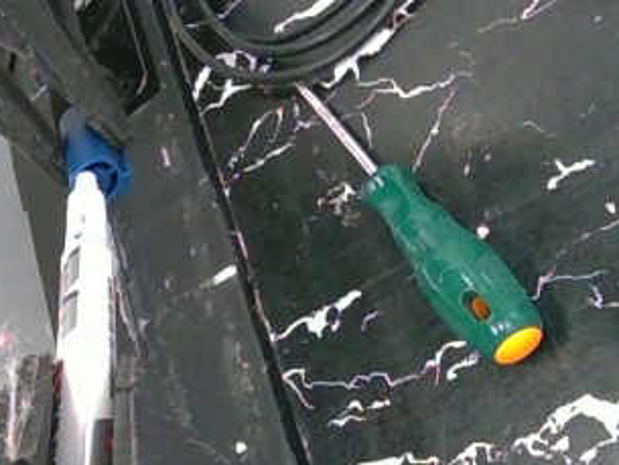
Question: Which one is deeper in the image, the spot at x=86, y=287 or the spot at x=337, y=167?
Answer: the spot at x=337, y=167

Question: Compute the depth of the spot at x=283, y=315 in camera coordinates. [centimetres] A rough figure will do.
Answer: about 37 centimetres

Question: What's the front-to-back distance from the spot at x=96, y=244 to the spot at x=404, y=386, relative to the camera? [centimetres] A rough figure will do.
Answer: about 17 centimetres

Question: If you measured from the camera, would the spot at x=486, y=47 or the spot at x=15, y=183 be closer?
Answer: the spot at x=486, y=47

